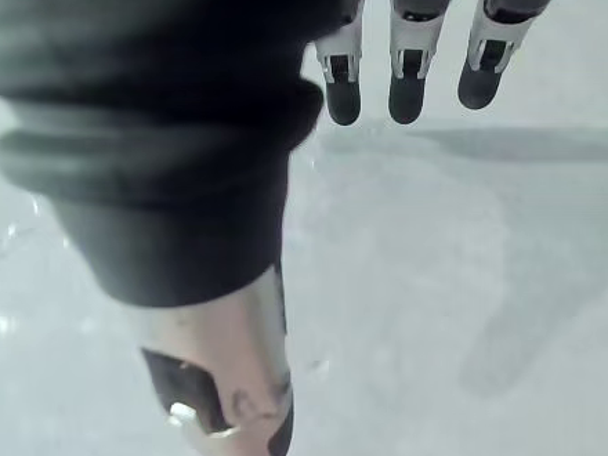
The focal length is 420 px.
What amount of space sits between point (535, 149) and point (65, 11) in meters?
0.206

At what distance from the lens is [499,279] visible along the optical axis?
0.596ft

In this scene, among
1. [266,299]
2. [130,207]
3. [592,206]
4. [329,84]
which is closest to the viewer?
[130,207]

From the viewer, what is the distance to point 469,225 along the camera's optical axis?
0.185m

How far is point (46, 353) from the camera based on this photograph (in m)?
0.157

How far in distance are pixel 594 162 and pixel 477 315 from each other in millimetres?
104

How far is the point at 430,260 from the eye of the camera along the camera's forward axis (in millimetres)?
180

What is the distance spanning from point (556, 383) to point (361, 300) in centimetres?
9.4

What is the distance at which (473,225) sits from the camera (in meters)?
0.185

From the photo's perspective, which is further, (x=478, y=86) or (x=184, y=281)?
(x=478, y=86)

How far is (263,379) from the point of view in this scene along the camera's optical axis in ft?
0.273

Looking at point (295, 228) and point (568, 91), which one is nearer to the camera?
point (295, 228)

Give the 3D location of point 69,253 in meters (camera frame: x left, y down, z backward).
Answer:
(0.087, 0.009, -0.164)

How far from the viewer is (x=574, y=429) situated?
0.564 feet

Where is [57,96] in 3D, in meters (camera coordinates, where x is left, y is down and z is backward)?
(0.029, -0.015, -0.051)

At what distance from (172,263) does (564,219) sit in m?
0.194

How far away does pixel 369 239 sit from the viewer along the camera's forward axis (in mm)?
178

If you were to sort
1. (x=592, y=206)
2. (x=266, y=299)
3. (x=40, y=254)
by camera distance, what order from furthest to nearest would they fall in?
(x=592, y=206) → (x=40, y=254) → (x=266, y=299)

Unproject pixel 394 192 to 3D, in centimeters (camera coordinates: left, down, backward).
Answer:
(-4.0, -1.6, -18.4)

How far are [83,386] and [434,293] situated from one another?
0.455 feet

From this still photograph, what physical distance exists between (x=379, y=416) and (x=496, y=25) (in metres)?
0.143

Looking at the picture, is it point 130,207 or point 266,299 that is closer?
point 130,207

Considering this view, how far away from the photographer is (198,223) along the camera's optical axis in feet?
0.198
